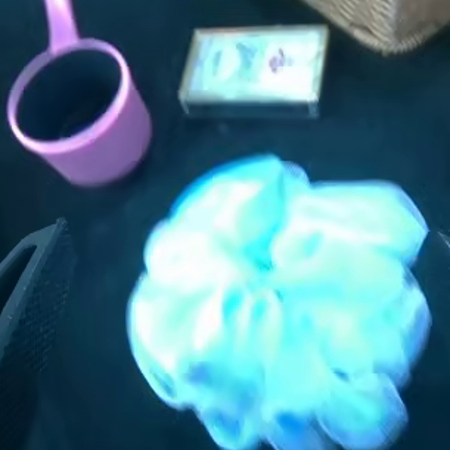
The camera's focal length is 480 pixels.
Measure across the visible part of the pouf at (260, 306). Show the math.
Physical size ≈ 12.9 cm
Edge pixels: (139, 278), (426, 346)
Size in the image = sqrt((426 - 139)^2 + (346 - 278)^2) = 295 px
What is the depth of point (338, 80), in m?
0.328
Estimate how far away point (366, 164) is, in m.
0.303
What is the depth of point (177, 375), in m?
0.193
